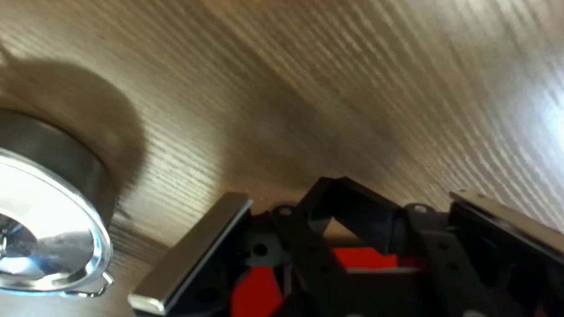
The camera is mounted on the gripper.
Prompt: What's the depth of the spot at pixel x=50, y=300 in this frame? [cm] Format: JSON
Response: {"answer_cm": 25.0}

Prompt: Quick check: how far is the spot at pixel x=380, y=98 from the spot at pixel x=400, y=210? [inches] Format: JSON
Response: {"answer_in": 2.0}

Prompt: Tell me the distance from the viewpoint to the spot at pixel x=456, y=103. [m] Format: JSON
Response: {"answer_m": 0.151}

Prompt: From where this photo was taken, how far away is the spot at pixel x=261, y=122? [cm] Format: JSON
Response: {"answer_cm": 15.6}

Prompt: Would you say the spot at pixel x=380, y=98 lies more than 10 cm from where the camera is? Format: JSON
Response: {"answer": true}

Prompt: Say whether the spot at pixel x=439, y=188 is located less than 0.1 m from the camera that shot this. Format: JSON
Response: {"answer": false}

